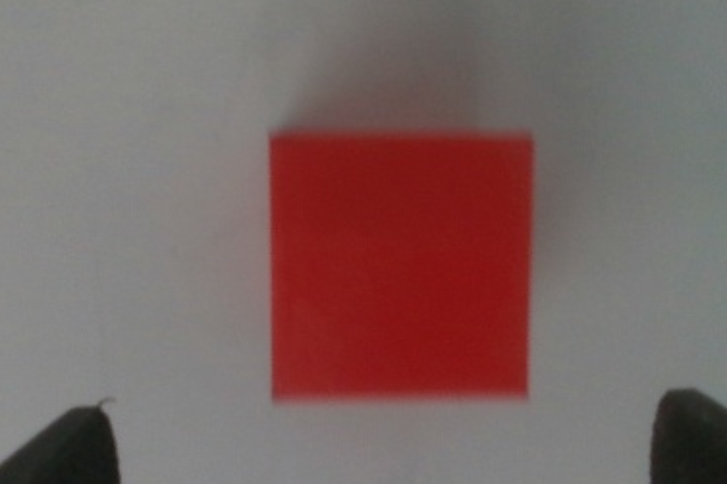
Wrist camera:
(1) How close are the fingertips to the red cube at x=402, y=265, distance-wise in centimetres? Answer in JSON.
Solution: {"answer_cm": 5.0}
